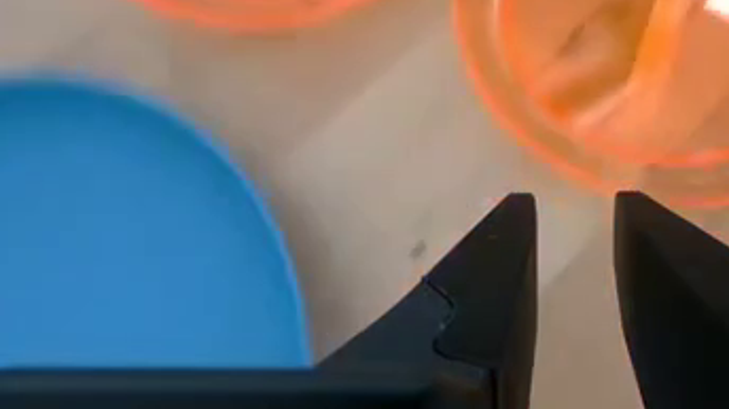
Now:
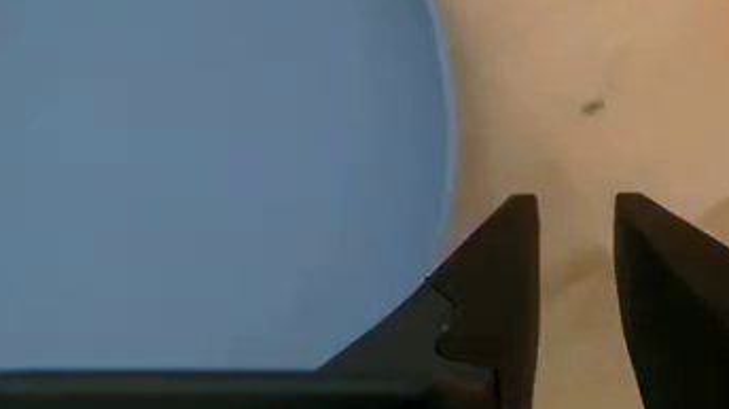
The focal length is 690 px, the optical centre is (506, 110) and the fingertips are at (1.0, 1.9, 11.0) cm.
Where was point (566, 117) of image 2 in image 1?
[400, 264]
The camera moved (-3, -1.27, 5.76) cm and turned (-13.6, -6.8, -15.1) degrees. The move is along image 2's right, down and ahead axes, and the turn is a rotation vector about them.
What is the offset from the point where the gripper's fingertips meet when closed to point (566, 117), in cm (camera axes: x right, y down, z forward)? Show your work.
Same point in image 1: (400, 264)
Lens distortion: small
Corrected for the turn = (400, 264) rotated by (13.6, 6.8, 15.1) degrees = (469, 77)
Shift in x = 469 − 566 = -97 px
Pixels from centre = 469 − 506 = -37 px
Depth = (focal length × move right − pixels from centre × move ahead) ÷ shift = (690 × (-3) − (-37) × 5.76) ÷ (-97) = (-2070 − (-213.12)) ÷ (-97) = -1856.88 ÷ (-97) = 19.1 cm
Right of the camera = (x − centre x) × depth ÷ focal length = (566 − 506) × 19.1 ÷ 690 = 1.7 cm
Down from the camera = (y − centre y) × depth ÷ focal length = (117 − 110) × 19.1 ÷ 690 = 0.2 cm
Offset = (right, down, depth) − fingertips = (1.7, 0.2, 19.1) − (1.0, 1.9, 11.0) = (0.7, -1.7, 8.1) cm
Between the fingers? no
